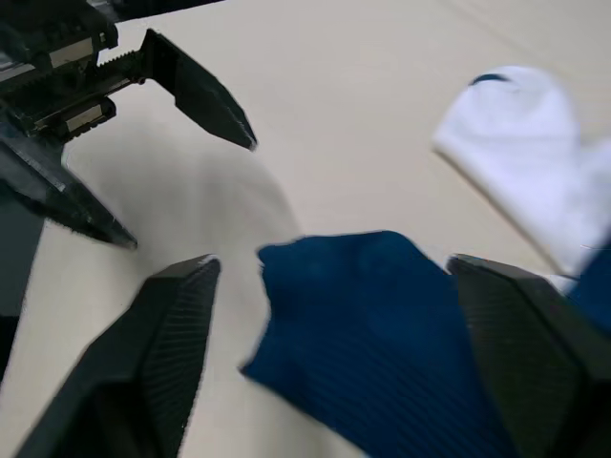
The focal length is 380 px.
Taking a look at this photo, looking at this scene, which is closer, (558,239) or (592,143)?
(558,239)

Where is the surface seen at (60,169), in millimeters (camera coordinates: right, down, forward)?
(-84, -20, 127)

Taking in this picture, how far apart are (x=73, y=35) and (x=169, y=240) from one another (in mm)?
110

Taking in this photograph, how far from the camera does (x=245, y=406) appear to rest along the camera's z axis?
152 mm

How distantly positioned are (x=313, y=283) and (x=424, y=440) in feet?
0.25

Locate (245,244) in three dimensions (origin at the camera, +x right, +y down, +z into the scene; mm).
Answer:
(-33, 10, 209)

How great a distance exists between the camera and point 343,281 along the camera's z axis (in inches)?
6.95

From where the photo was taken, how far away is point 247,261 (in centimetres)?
20.1

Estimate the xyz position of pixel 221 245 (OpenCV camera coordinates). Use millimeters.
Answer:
(-47, 11, 210)

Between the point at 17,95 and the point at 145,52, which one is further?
the point at 145,52

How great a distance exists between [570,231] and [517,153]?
62mm

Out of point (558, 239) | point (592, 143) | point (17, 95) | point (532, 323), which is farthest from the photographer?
point (592, 143)

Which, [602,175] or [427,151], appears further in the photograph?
[427,151]

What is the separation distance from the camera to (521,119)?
9.50 inches

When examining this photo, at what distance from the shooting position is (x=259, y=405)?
0.499 ft

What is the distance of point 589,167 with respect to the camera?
19.4cm

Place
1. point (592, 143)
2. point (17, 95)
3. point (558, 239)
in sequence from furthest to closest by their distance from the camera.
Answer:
1. point (592, 143)
2. point (558, 239)
3. point (17, 95)

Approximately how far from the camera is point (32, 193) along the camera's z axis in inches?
4.84

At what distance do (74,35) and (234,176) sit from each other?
0.388ft

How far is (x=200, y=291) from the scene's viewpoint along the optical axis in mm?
86

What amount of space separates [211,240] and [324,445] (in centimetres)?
12.0

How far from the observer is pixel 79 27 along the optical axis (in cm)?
14.8

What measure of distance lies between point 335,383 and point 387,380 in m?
0.02
